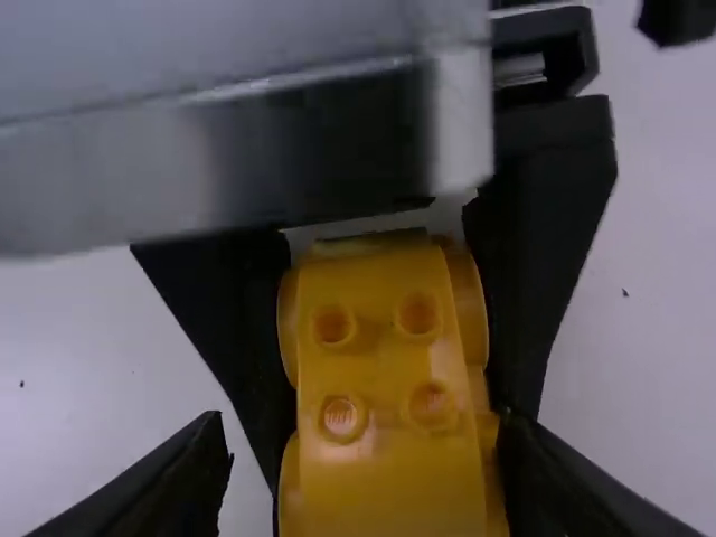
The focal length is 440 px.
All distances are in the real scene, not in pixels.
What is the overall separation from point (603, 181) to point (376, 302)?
0.164 ft

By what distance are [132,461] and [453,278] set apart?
116mm

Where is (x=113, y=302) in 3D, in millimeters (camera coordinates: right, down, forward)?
(-92, 11, 163)

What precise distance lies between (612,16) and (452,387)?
200mm

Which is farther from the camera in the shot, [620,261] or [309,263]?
[620,261]

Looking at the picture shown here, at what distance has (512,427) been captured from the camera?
0.277 feet

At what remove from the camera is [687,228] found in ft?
0.483

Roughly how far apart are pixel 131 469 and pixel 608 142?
10.0 centimetres

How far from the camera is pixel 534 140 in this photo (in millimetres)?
82

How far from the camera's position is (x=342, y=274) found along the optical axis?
0.302ft

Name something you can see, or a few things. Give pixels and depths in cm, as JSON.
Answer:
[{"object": "yellow block", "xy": [380, 369], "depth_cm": 8.7}]

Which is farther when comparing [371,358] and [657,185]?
[657,185]

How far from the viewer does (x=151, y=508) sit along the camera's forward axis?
0.063 m

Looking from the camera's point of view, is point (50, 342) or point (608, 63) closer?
point (50, 342)

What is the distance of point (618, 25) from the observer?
0.192 m

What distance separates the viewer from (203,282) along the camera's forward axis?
92 millimetres

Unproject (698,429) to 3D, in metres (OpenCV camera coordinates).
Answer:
(0.095, 0.044, 0.122)

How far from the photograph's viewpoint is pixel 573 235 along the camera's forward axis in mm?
89
